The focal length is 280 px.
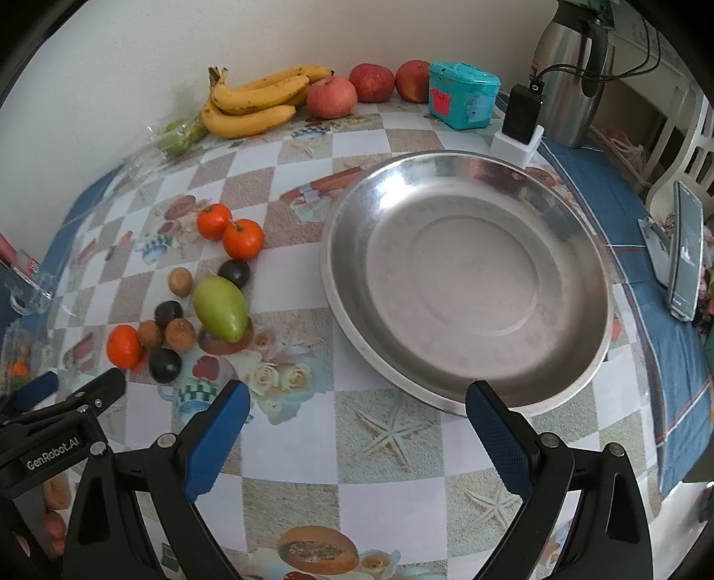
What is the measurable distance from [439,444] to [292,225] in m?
0.212

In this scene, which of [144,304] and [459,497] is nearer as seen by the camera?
[459,497]

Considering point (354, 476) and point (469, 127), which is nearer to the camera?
point (354, 476)

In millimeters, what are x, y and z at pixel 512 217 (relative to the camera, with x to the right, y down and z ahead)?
(149, -84, 218)

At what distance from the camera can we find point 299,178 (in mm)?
263

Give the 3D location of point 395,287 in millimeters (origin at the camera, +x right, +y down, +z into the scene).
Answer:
(29, -14, 199)

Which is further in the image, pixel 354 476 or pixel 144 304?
pixel 144 304

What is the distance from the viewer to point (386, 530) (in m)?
0.127

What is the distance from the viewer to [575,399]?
0.480 ft

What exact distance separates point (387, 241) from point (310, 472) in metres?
0.180

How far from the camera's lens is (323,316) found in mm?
195

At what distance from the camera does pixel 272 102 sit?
301 mm

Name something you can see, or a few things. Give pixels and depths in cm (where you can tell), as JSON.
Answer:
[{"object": "teal box", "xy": [462, 95], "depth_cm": 24.3}, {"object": "phone", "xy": [685, 254]}, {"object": "empty steel plate", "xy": [464, 277], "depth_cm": 19.8}]

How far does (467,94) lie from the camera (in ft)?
0.785

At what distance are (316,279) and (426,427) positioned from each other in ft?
0.436

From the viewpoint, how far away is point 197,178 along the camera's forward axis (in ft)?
0.970

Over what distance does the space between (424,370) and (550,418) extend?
104 millimetres

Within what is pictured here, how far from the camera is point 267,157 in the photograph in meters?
0.290
